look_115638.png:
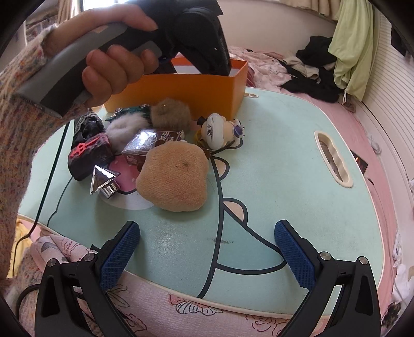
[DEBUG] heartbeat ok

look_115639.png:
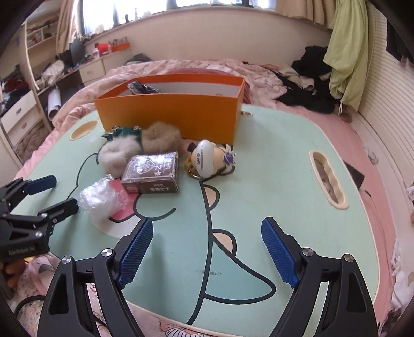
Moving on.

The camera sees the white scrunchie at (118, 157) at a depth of 6 in.
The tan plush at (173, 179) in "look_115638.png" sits 4 in from the camera.
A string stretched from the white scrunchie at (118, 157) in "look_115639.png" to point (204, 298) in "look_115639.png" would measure 6 in.
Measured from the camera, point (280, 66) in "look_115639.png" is 39 in away.
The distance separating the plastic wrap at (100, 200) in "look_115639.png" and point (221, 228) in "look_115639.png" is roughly 4 in.
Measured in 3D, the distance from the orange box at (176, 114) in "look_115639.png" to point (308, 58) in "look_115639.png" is 47 in.
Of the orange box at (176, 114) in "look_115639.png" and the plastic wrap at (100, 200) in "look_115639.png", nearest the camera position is the plastic wrap.
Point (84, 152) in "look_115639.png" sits 8 in from the camera.
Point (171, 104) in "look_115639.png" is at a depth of 7 in.
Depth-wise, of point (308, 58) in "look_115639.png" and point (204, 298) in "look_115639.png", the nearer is point (204, 298) in "look_115639.png".
